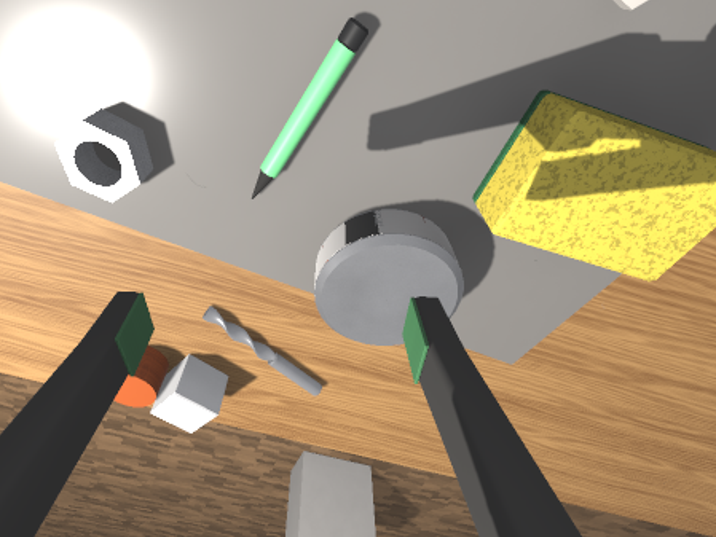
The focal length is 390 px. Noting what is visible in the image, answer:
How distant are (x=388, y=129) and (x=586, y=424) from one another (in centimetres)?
32.6

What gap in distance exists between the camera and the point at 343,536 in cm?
142.9

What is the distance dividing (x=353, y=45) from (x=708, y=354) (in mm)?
334

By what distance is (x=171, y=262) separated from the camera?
0.251m

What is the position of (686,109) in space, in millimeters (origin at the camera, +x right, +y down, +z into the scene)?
(150, -75, 215)

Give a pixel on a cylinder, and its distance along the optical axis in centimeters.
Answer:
[144, 380], 27.9 centimeters

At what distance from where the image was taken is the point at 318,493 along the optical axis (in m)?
1.505

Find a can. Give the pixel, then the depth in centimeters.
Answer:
(383, 274), 22.0 centimeters

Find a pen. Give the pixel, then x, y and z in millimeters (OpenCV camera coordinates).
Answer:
(313, 101), at (-23, -79, 186)

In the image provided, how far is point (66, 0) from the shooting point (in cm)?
16.0

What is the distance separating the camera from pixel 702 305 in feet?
0.975

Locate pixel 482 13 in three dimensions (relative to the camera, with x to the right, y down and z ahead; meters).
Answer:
(0.050, -0.109, 0.182)

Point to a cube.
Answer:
(190,394)

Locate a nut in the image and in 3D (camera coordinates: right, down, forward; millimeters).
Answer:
(93, 168), at (-146, -55, 197)

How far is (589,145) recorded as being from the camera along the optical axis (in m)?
0.181

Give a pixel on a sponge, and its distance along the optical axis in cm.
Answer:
[608,188], 19.4 cm

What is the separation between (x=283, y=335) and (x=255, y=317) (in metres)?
0.027

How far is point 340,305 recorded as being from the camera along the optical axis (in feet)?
0.762

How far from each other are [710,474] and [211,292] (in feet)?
1.652

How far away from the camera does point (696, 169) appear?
19.1 centimetres
